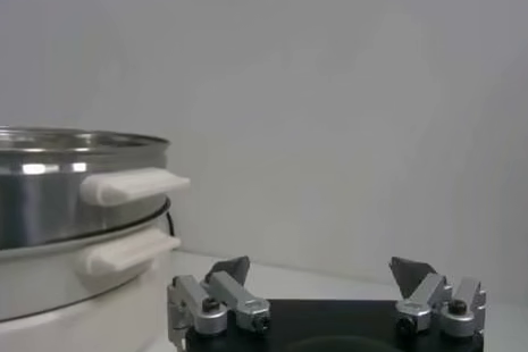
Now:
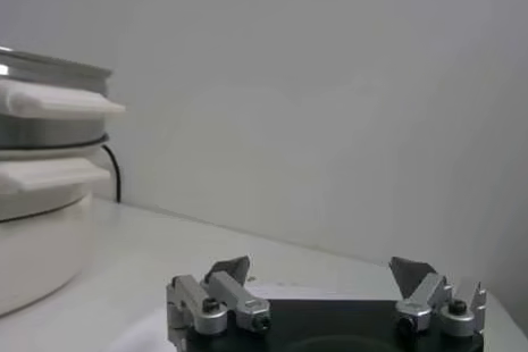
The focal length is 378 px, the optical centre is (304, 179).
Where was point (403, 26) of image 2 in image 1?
[432, 59]
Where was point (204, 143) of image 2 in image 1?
[249, 187]
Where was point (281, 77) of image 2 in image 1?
[317, 118]
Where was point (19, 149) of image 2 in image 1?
[106, 232]
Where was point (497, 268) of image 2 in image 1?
out of view
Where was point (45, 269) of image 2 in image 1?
[130, 333]
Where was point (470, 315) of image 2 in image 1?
on the gripper
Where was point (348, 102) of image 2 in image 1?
[384, 136]
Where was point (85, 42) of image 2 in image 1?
[132, 103]
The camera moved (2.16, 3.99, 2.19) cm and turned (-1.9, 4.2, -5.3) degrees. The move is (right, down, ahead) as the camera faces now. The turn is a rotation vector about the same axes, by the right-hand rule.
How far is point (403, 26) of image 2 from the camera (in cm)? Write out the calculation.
In image 1: (432, 59)
Lens distortion: small
Corrected for the turn = (432, 59) rotated by (1.9, -4.2, 5.3) degrees = (414, 59)
Disparity in y = 59 - 26 = 33 px
Pixels from centre = 59 - 179 = -120 px
Depth = (focal length * move down - pixels from centre * move ahead) / disparity = (378 * 3.99 - (-120) * 2.19) / 33 = (1508.22 - (-262.8)) / 33 = 1771.02 / 33 = 53.7 cm
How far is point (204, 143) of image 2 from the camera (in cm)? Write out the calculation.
In image 1: (249, 187)
Lens distortion: small
Corrected for the turn = (249, 187) rotated by (1.9, -4.2, 5.3) degrees = (220, 168)
Disparity in y = 168 - 143 = 25 px
Pixels from centre = 168 - 179 = -11 px
Depth = (focal length * move down - pixels from centre * move ahead) / disparity = (378 * 3.99 - (-11) * 2.19) / 25 = (1508.22 - (-24.09)) / 25 = 1532.31 / 25 = 61.3 cm
